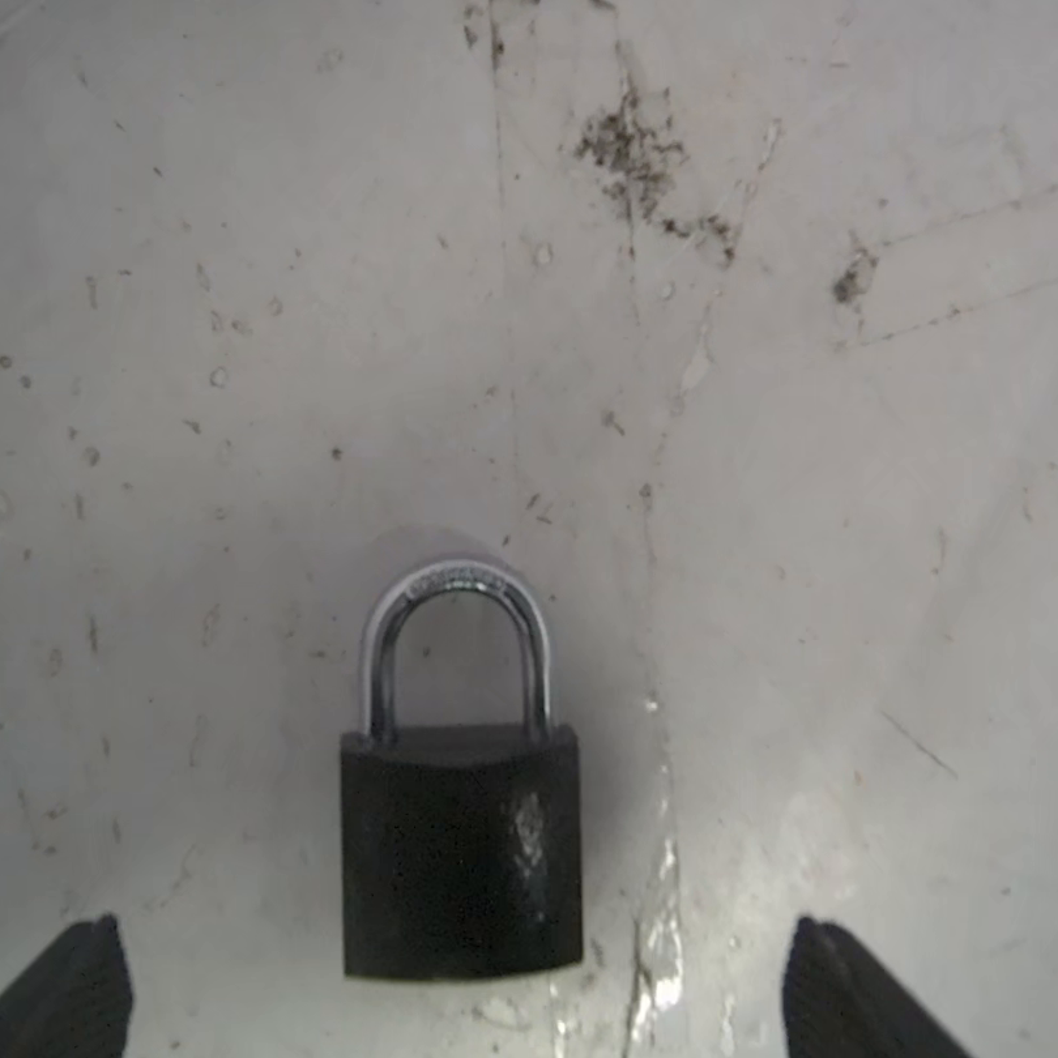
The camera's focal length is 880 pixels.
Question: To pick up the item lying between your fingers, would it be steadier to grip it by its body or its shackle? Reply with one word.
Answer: Body

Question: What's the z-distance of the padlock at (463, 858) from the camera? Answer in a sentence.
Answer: Its depth is about 11.3 cm.

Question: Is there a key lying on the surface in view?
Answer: No, there is no key in view.

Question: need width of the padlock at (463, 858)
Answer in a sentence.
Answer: I'd put it at 3.1 cm.

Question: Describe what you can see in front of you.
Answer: A black padlock with a shiny silver shackle lies on a worn, pale grey surface marked with scratches, specks and dark stains. The tips of my two dark gripper fingers show at the bottom left and bottom right corners.

